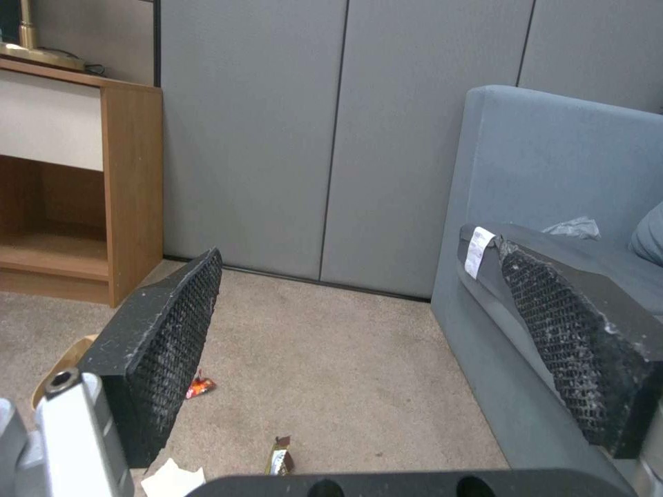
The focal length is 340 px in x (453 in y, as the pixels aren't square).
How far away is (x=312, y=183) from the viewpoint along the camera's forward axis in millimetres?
1013

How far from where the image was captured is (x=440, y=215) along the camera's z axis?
104.4 centimetres

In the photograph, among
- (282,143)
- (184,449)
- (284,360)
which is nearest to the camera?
(184,449)

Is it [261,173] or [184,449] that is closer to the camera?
[184,449]

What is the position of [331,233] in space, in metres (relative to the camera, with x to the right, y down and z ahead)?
(-0.002, -0.036, 1.049)

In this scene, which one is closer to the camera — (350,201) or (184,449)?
(184,449)

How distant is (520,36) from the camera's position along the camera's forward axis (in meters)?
0.93

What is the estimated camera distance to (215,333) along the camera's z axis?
2.458 feet

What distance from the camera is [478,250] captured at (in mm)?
718

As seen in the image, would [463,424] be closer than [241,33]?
Yes

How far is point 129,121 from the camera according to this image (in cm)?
80.2

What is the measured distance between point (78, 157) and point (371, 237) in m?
0.76

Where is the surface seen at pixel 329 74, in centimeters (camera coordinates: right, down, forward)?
(-0.7, -37.0, 94.3)

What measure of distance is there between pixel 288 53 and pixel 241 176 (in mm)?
297

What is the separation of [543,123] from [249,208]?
845 mm

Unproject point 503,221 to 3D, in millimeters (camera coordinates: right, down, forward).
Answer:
(455, -55, 886)

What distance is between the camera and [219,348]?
2.312 ft

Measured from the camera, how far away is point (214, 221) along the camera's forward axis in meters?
1.04

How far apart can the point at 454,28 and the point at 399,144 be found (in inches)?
10.78

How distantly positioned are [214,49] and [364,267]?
648 mm

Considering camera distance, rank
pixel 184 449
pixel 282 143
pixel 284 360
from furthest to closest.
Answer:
pixel 282 143, pixel 284 360, pixel 184 449

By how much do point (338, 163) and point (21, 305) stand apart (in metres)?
0.81

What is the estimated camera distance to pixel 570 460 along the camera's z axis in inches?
17.69
